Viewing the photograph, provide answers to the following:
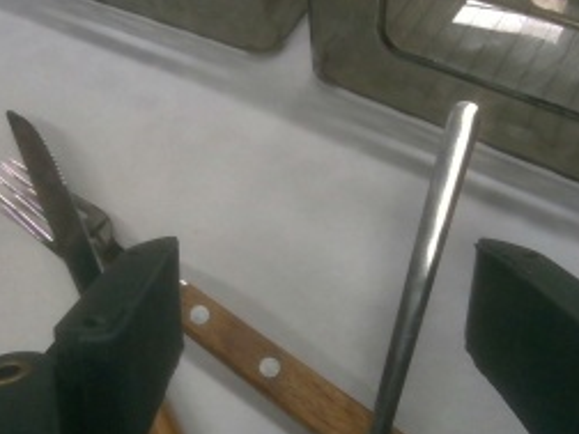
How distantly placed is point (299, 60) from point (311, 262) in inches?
3.96

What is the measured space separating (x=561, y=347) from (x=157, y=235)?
151mm

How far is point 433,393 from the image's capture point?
0.510 feet

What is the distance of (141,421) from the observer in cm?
7.4

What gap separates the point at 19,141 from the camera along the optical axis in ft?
0.682

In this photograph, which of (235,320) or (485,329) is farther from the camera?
(235,320)

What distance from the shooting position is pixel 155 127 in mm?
220

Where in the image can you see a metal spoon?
[430,226]

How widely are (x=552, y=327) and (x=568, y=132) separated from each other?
0.116 meters

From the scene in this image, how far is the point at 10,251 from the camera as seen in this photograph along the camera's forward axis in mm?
196

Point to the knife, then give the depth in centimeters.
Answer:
(299, 384), 14.4 centimeters

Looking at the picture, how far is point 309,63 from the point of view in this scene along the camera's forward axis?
229 mm

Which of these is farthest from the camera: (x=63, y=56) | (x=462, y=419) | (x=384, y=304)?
(x=63, y=56)

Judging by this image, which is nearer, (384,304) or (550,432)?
(550,432)

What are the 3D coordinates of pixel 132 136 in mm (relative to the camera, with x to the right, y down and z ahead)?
(-69, -35, 219)

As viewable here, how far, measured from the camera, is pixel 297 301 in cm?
17.5

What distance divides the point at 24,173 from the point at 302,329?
14.0 cm

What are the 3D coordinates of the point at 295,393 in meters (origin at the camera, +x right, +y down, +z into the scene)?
(0.002, 0.051, 0.143)

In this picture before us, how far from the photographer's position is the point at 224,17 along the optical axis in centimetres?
22.1
